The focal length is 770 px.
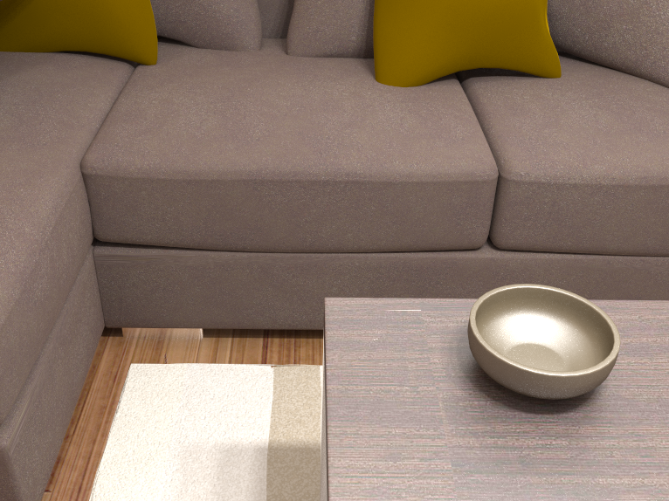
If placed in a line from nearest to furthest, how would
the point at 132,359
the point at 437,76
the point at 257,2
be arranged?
the point at 132,359 < the point at 437,76 < the point at 257,2

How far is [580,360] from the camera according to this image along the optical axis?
3.94ft

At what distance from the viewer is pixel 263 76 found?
2198 millimetres

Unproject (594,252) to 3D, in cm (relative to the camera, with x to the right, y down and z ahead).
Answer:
(65, 1, 196)

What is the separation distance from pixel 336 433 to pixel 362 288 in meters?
0.94

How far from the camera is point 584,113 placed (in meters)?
2.05

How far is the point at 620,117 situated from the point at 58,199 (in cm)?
141

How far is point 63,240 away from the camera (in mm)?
1661

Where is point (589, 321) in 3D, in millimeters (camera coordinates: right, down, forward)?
(398, 111, 1224)

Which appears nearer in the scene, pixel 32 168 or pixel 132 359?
pixel 32 168

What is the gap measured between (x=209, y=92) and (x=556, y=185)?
941 mm

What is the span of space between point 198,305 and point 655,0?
149 centimetres

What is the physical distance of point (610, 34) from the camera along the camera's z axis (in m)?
2.24

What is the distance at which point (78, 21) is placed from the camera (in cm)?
228

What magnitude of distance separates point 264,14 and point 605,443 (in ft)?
6.39

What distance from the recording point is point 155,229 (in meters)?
1.88

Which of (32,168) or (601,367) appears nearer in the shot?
(601,367)

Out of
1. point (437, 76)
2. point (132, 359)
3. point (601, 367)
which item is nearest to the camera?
point (601, 367)

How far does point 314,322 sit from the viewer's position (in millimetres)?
2058

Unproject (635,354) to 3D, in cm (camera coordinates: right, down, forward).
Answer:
(48, 17, 124)

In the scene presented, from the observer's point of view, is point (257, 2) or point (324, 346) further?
point (257, 2)

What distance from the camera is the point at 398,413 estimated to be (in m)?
1.12

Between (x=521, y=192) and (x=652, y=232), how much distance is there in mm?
351
